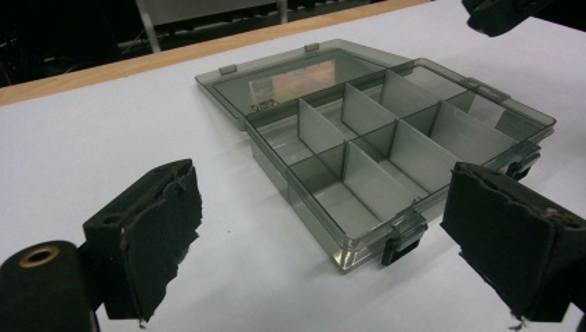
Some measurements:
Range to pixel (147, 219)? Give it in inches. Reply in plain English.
The range from the camera to pixel (147, 219) is 2.6 inches.
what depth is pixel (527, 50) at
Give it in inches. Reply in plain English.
The z-distance from the camera to pixel (527, 50) is 15.8 inches.
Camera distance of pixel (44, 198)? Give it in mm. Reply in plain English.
In this image, the depth of pixel (44, 198) is roughly 229 millimeters.
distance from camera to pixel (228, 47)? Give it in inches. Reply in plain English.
Looking through the camera, pixel (228, 47) is about 17.0 inches away.
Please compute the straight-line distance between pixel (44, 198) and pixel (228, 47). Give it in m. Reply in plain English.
Measured point to point, pixel (44, 198) and pixel (228, 47) are 0.298 meters apart.
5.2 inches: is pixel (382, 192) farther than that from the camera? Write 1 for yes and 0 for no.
1
